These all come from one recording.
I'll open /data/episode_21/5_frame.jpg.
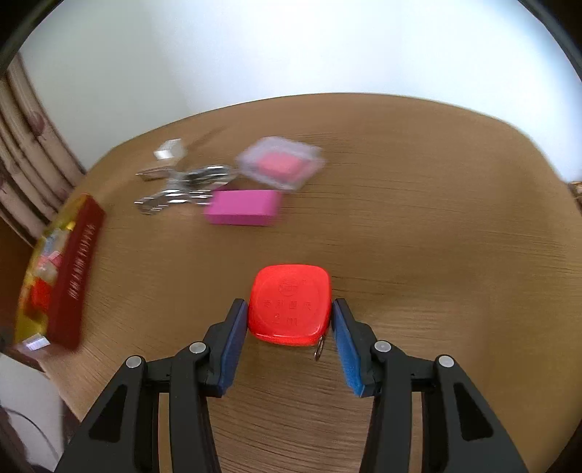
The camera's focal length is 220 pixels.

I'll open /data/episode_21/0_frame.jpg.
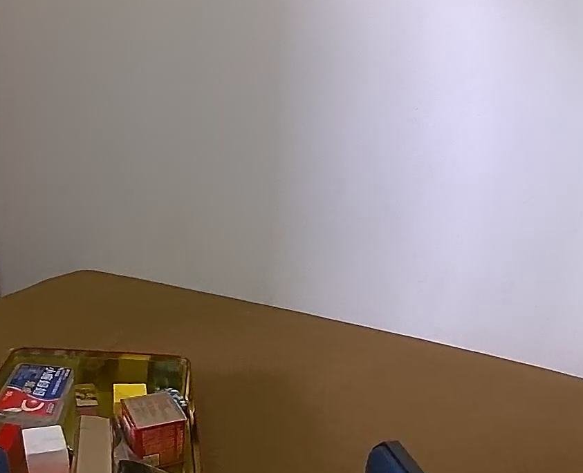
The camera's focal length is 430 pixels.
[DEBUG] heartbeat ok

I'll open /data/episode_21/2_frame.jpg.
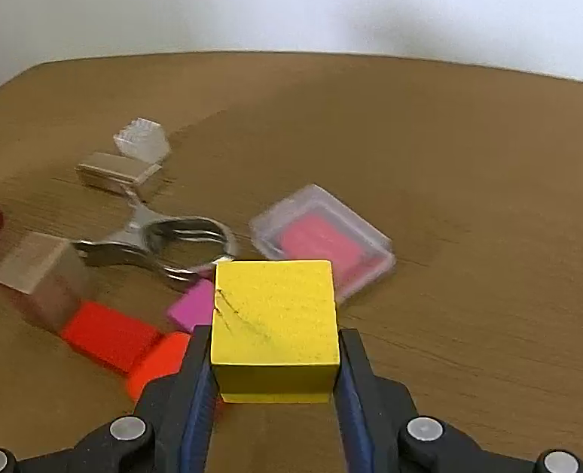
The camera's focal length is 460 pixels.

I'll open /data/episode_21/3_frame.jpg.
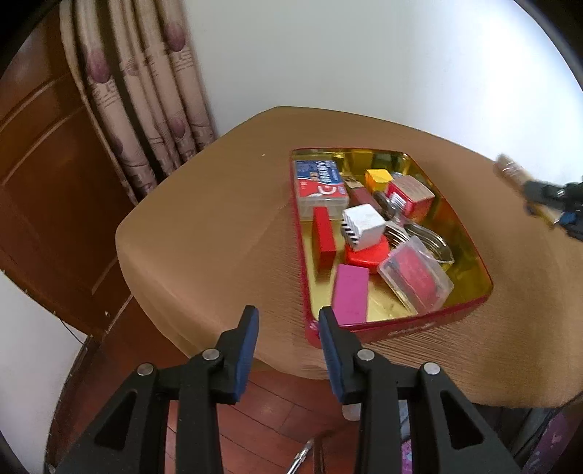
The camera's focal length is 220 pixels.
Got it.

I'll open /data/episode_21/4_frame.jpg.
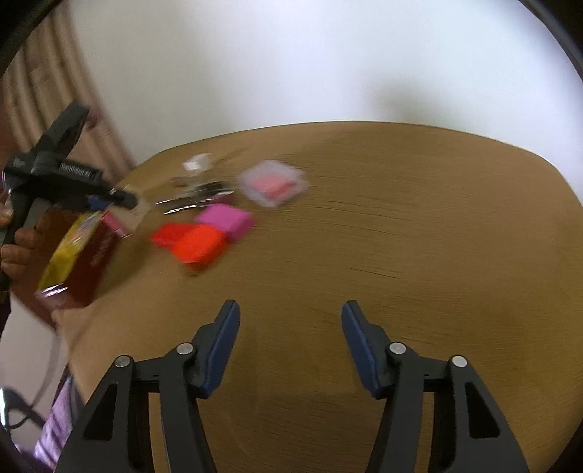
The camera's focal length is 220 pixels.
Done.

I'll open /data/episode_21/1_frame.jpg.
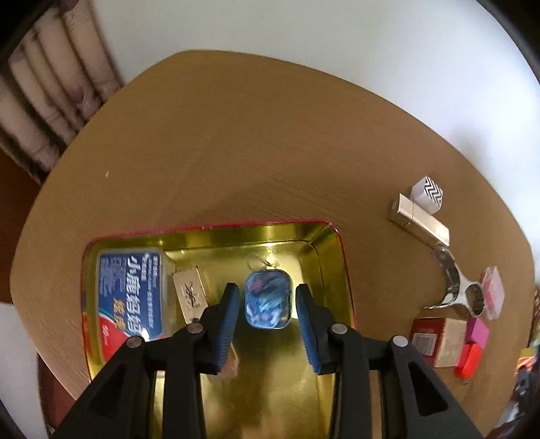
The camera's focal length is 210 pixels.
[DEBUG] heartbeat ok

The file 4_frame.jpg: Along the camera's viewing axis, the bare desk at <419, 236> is 19.2 centimeters out.
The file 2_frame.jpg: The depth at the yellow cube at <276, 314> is 11.6 centimeters.
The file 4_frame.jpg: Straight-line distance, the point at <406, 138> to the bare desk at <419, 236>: 24.6 centimeters.
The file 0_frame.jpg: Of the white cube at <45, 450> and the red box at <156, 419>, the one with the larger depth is the red box.
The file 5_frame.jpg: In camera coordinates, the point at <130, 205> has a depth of 29.8 centimeters.
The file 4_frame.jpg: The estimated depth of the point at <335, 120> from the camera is 43.7 centimeters.
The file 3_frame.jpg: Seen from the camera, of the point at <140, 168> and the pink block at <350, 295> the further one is the point at <140, 168>.
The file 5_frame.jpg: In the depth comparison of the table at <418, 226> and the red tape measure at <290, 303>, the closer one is the red tape measure.
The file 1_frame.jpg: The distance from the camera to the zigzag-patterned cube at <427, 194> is 17.4 centimeters.
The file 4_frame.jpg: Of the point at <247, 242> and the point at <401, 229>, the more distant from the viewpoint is the point at <247, 242>.
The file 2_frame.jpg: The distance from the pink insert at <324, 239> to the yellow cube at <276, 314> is 18.1 centimeters.
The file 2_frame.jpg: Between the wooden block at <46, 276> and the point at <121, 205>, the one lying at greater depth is the point at <121, 205>.
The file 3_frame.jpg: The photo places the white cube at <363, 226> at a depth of 20.2 centimeters.
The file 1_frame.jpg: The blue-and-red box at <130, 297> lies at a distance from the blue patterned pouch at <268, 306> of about 9.5 centimeters.
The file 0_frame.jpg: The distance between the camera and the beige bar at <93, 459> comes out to 24.6 centimeters.
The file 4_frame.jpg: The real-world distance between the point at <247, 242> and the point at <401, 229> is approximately 16.5 centimeters.
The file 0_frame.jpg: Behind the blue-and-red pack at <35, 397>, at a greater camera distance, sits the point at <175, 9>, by 34.5 centimeters.
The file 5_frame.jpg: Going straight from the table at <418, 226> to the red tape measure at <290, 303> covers 14.4 centimeters.
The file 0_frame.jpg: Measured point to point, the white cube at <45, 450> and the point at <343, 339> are 45.4 centimeters apart.
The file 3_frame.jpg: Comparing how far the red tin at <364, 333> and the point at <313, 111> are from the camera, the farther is the point at <313, 111>.
